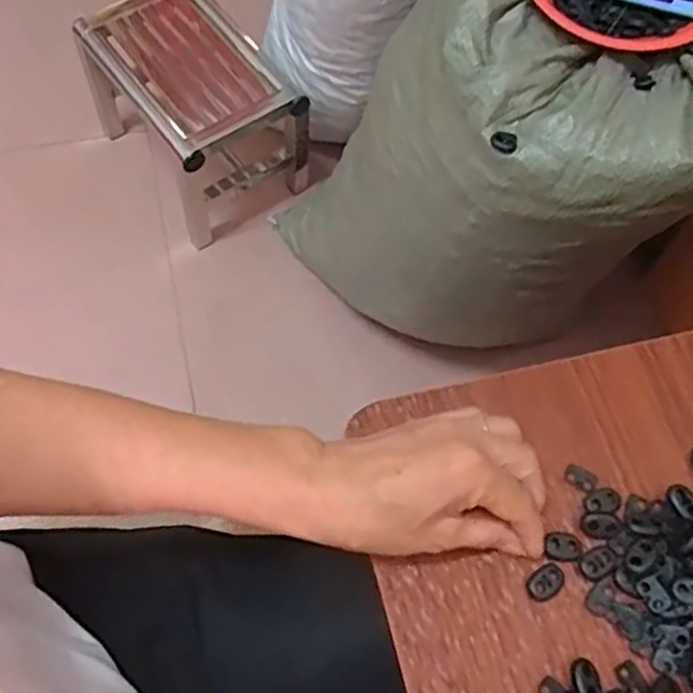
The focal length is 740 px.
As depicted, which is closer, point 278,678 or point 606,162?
point 278,678

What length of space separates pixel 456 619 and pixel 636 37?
19.97 inches

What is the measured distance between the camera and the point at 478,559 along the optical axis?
409 millimetres

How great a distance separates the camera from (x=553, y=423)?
447 millimetres

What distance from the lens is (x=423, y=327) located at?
904 mm

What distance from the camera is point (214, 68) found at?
1.221m

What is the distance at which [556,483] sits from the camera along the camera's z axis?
43.3 centimetres

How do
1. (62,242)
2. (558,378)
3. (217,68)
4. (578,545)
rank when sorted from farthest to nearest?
(62,242)
(217,68)
(558,378)
(578,545)

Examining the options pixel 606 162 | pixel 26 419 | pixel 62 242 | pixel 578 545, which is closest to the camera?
pixel 26 419

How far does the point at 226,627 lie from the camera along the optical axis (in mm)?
432

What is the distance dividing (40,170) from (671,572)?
1.172m

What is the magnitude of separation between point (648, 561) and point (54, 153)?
1139mm

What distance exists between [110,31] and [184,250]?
0.332 meters

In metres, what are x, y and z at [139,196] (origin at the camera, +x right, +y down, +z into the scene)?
(-0.369, -0.269, 1.304)

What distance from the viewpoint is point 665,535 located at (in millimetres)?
407

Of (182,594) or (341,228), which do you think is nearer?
(182,594)

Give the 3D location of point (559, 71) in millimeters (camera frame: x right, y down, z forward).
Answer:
(184, -238, 627)

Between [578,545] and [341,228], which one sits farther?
[341,228]

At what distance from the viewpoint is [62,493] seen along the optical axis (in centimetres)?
36.2

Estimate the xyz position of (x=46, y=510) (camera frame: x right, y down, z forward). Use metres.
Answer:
(-0.149, 0.081, 0.369)

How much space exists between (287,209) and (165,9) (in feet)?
1.116

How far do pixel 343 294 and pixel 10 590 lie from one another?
64.3cm

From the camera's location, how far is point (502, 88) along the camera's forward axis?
2.009 feet
